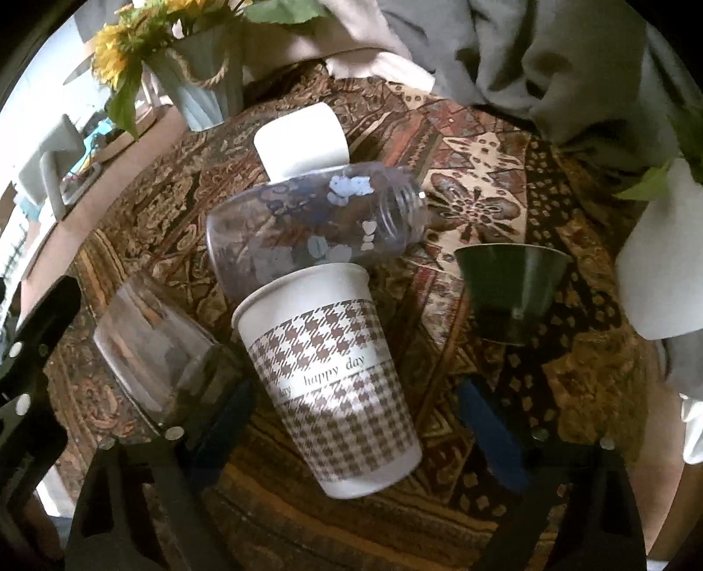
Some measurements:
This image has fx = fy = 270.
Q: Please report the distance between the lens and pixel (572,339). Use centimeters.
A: 15.7 cm
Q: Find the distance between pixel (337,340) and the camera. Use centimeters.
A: 10.1 cm
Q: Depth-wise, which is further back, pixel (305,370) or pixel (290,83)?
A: pixel (290,83)
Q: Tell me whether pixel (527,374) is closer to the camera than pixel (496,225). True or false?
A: true
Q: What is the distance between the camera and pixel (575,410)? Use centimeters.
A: 13.4 cm
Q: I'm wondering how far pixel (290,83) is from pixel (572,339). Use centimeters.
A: 49.8 cm
